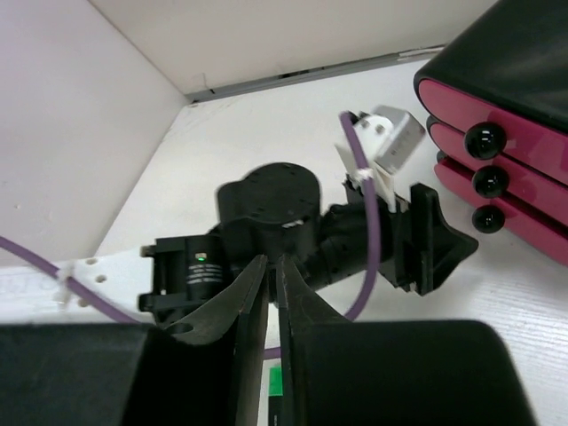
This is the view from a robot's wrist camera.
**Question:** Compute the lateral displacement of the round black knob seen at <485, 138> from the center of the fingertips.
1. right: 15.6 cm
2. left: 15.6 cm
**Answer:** 1

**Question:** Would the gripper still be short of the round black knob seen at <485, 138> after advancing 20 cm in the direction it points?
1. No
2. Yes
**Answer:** 1

